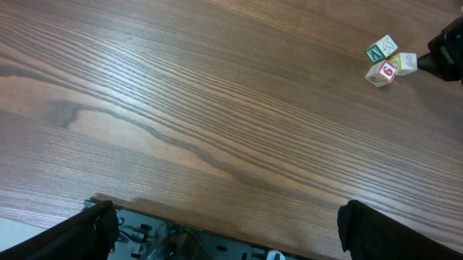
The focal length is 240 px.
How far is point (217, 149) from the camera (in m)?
0.356
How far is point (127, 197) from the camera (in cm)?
33.1
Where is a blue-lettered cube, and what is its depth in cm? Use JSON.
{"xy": [380, 50], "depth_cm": 39.1}
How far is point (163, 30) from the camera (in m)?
0.370
